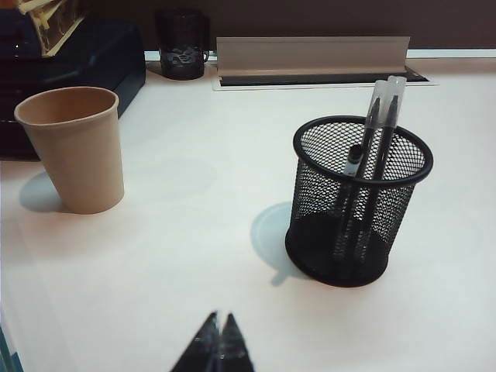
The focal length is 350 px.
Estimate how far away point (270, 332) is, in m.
0.23
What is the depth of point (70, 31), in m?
0.46
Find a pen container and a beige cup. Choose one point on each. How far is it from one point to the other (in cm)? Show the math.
Pen container: at (358, 203), depth ≈ 21.7 cm
Beige cup: at (74, 147), depth ≈ 27.1 cm
Gap across the image ≈ 20.6 cm
Depth gap = 27.1 − 21.7 = 5.4 cm
Total distance = √(gap across the image² + depth gap²) = √(20.6² + 5.4²) = 21.3 cm
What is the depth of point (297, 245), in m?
0.27
